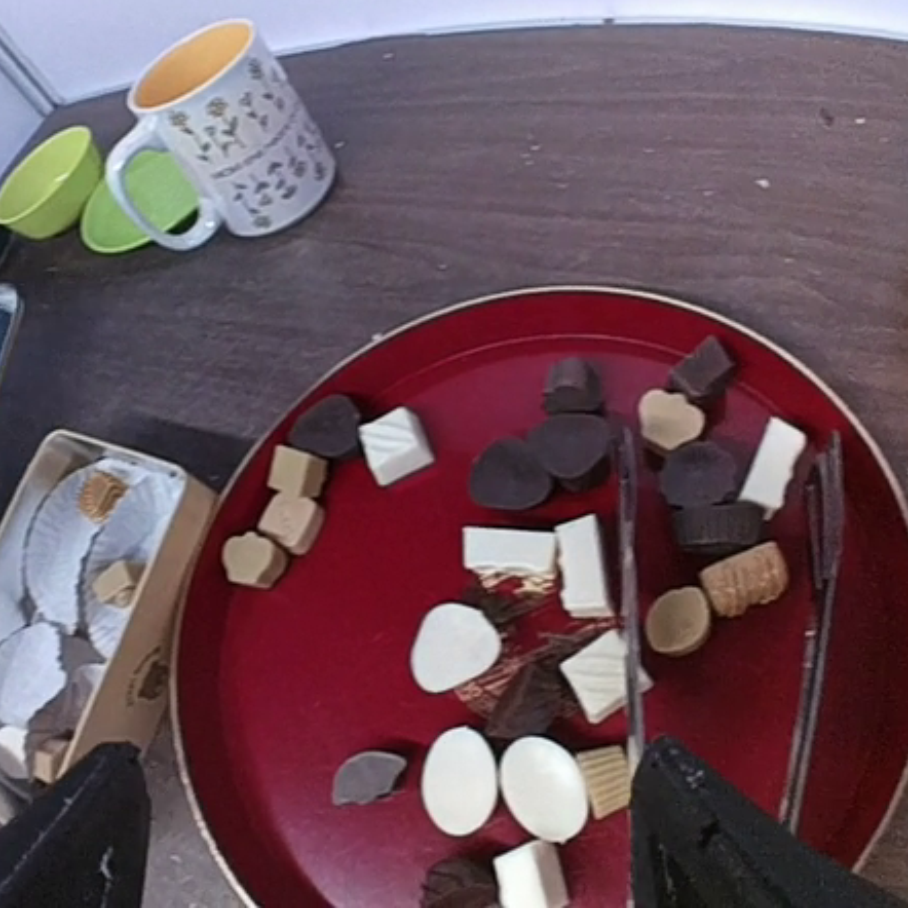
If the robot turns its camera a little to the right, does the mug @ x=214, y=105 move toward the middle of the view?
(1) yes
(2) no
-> 2
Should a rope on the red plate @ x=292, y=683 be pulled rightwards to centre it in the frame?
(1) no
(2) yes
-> 2
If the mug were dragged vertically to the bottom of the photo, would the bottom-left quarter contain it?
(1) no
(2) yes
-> 2
